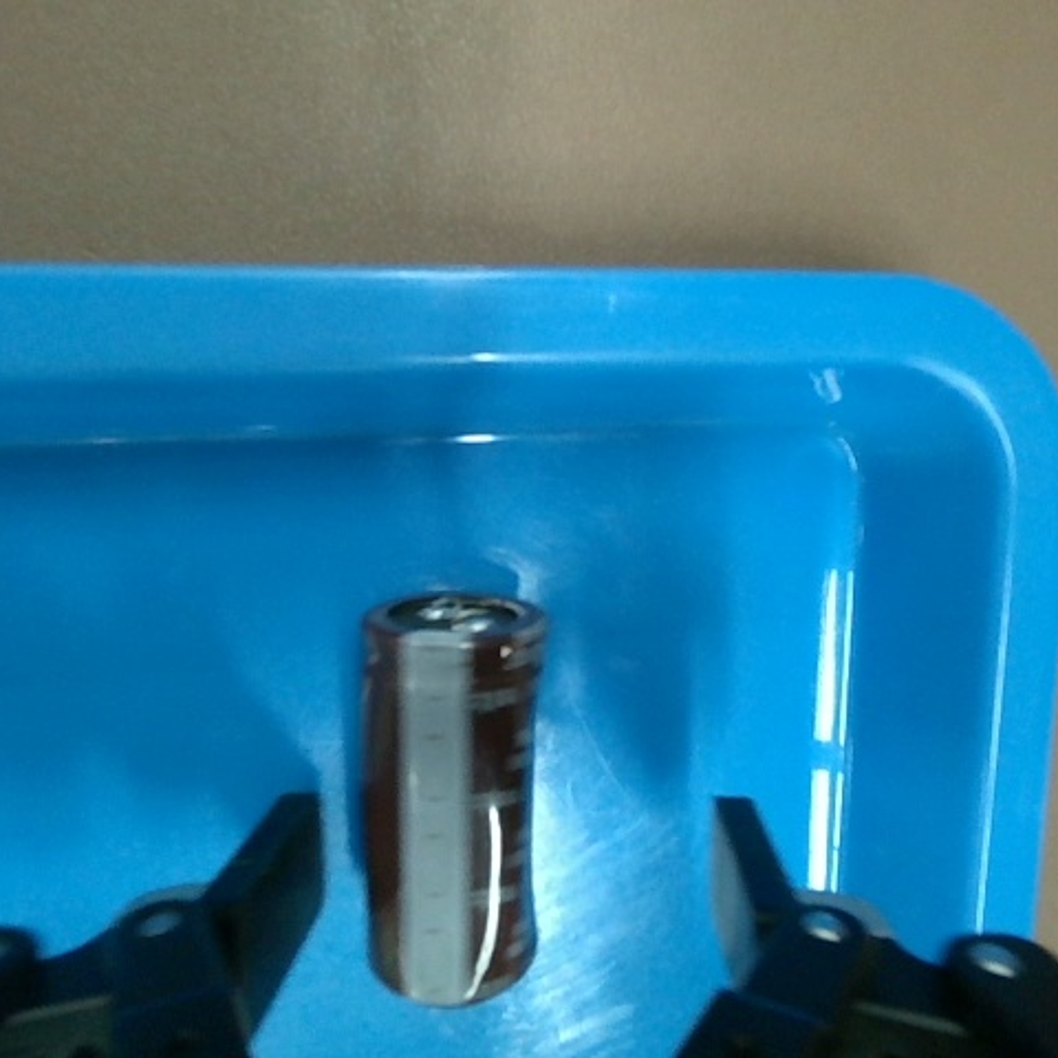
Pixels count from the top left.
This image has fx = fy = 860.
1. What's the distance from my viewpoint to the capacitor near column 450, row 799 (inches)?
From the lens, the capacitor near column 450, row 799 is about 5.1 inches away.
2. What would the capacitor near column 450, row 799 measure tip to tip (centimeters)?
The maximum extent of the capacitor near column 450, row 799 is roughly 6.6 centimeters.
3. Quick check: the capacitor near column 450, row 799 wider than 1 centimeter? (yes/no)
yes
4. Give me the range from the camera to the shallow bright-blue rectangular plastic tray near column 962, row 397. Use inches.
The shallow bright-blue rectangular plastic tray near column 962, row 397 appears at a camera distance of 5.4 inches.
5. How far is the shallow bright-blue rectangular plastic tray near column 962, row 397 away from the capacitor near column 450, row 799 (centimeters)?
Straight-line distance, the shallow bright-blue rectangular plastic tray near column 962, row 397 to the capacitor near column 450, row 799: 10.2 centimeters.
